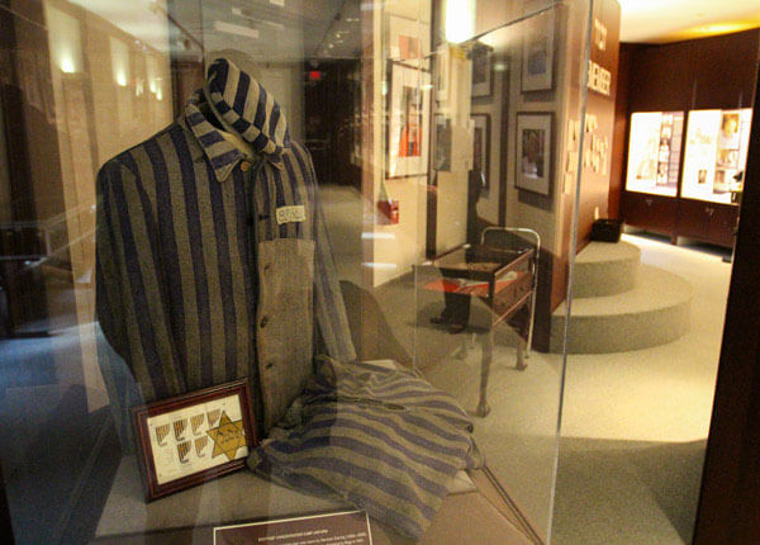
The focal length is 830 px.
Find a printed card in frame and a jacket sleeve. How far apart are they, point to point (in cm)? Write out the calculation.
Printed card in frame: pixel (193, 437), depth ≈ 179.3 cm
Jacket sleeve: pixel (133, 287), depth ≈ 173.9 cm
Difference across the image ≈ 34.5 cm
Depth difference = 179.3 - 173.9 = 5.4 cm
Total distance = √(difference across the image² + depth difference²) = √(34.5² + 5.4²) = 34.9 cm
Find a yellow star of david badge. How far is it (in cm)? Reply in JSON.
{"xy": [227, 437], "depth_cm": 184.3}
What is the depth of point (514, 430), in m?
2.372
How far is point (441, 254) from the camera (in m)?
2.297
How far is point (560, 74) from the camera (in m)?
2.145
